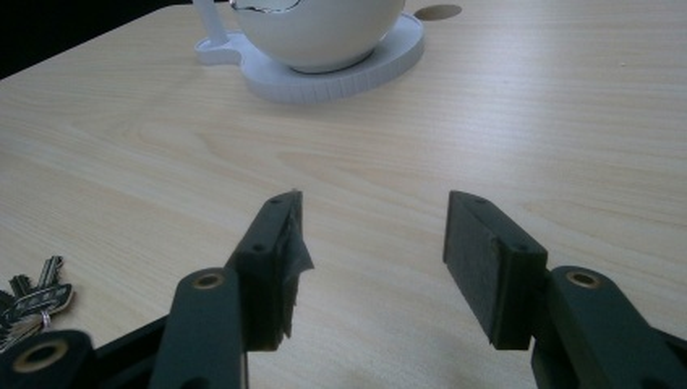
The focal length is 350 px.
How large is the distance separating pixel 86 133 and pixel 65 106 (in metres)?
0.100

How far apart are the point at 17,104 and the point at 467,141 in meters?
0.498

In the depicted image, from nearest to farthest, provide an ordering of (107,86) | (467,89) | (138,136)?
(467,89), (138,136), (107,86)

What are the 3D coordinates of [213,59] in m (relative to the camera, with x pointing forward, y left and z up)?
(0.377, 0.139, 0.145)

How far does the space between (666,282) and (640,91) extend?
0.143 metres

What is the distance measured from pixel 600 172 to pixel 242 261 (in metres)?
0.178

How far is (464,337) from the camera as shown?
0.124 meters

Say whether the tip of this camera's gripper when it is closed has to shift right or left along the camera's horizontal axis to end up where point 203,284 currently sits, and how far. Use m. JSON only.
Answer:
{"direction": "left", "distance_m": 0.035}

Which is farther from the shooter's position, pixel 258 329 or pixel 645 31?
pixel 645 31

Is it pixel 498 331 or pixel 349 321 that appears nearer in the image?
pixel 498 331

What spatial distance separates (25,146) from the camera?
0.316 metres

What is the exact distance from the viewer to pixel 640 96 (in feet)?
0.686

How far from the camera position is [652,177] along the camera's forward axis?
0.162 meters

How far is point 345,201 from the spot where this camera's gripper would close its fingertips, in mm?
75

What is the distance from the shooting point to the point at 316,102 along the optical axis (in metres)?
0.274

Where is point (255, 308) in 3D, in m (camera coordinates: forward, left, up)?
(0.073, 0.018, -0.024)

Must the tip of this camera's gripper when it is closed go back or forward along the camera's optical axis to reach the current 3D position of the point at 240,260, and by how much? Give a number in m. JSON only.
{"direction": "back", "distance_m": 0.042}

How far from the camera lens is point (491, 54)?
0.928 feet

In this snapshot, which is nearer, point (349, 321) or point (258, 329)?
point (258, 329)

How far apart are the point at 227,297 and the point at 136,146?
264 millimetres

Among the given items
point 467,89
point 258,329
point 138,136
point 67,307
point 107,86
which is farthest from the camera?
point 107,86

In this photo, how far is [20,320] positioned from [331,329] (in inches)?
5.80

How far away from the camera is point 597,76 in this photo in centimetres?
23.2

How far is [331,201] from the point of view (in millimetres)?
189

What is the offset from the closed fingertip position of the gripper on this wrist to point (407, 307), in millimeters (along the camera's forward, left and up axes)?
(25, -16, -37)

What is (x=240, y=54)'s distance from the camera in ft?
1.163

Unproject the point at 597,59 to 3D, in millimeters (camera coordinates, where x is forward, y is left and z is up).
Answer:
(249, -181, 96)
